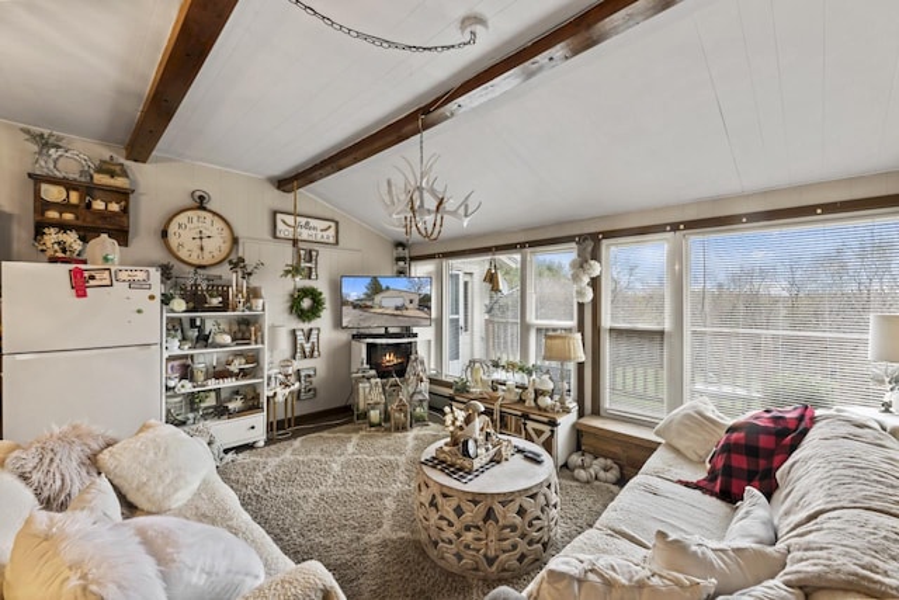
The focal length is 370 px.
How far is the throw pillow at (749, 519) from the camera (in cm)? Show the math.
Edge pixels: (749, 486), (749, 544)
True span ≈ 21.8 cm
Apparent span = 544 − 486 = 58 px
Depth = focal length × true span ÷ apparent span = 370 × 21.8 ÷ 58 = 139.1 cm
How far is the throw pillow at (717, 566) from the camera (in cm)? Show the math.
Edge pixels: (649, 557), (777, 574)
True span ≈ 36.8 cm
Apparent span = √((777 − 649)² + (574 − 557)²) = 129 px
Depth = focal length × true span ÷ apparent span = 370 × 36.8 ÷ 129 = 105.6 cm
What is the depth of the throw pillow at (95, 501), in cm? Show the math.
Edge pixels: (67, 509), (122, 508)
True span ≈ 20.2 cm
Apparent span = √((122 − 67)² + (509 − 508)²) = 55 px
Depth = focal length × true span ÷ apparent span = 370 × 20.2 ÷ 55 = 135.9 cm
